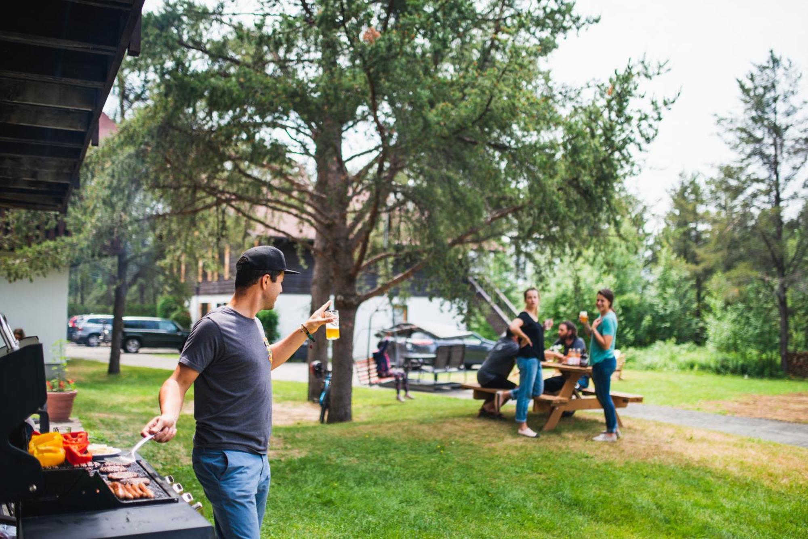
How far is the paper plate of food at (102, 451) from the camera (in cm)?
428.1
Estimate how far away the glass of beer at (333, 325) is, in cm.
392.2
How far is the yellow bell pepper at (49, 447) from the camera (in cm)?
353.5
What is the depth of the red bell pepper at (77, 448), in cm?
375.5
